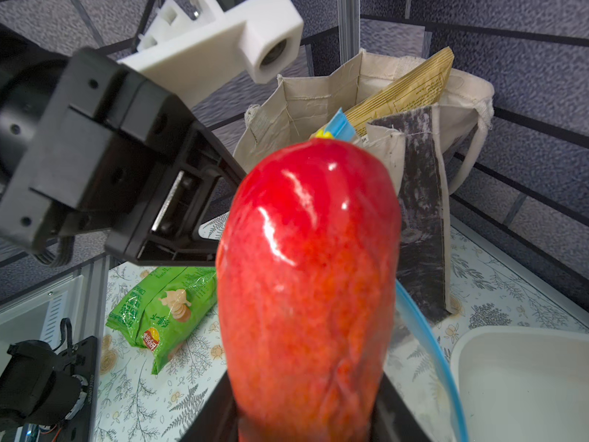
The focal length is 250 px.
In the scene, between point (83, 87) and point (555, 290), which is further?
point (555, 290)

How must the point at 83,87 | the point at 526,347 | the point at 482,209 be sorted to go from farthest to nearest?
the point at 482,209 → the point at 526,347 → the point at 83,87

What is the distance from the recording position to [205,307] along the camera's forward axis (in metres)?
0.457

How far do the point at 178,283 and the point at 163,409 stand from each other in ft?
0.589

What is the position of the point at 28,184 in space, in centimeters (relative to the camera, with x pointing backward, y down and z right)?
(-8.0, -1.1, -8.4)

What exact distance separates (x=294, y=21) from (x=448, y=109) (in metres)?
0.219

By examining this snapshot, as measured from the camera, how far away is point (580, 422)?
0.281 meters

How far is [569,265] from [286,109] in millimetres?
496

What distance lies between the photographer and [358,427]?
0.191 ft

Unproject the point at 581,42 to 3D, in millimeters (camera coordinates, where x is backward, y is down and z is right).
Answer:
(-279, -193, 333)

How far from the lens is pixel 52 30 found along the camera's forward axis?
0.410m

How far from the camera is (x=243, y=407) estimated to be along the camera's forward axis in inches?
2.45

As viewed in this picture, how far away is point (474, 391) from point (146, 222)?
42.6 cm

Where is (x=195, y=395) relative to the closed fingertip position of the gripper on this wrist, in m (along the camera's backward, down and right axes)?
(-0.293, 0.203, -0.157)

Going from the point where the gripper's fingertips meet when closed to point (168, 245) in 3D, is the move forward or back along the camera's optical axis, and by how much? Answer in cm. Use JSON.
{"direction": "forward", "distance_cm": 1.9}

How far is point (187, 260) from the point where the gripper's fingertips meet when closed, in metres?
0.069

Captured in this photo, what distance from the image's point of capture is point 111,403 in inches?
15.94

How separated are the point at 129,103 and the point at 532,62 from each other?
0.470m

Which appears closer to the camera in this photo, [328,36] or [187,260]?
[187,260]

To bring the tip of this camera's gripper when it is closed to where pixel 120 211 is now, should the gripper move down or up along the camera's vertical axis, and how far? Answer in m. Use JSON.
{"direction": "up", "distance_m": 0.055}

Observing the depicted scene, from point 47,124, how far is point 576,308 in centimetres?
60.7

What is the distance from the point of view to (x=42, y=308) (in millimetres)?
564

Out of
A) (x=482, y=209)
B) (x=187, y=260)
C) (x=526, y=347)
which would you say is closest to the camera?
(x=187, y=260)

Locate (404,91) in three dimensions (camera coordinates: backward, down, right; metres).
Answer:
(-0.323, -0.159, 0.145)

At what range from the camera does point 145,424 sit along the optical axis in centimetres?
37.7

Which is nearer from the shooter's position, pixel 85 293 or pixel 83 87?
pixel 83 87

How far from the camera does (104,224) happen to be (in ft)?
0.345
